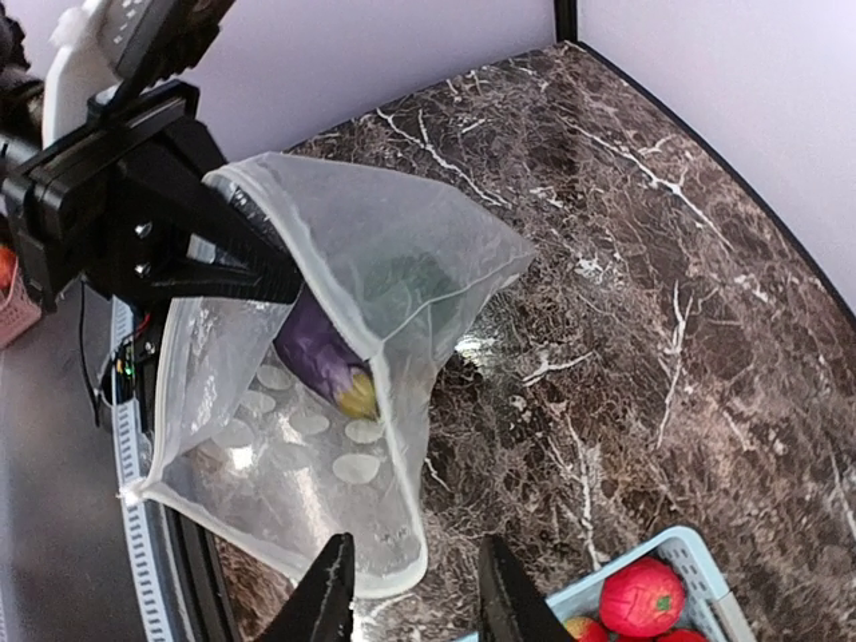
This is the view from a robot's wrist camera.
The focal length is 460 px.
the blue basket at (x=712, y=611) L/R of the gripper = Right
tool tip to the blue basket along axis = 6.2cm
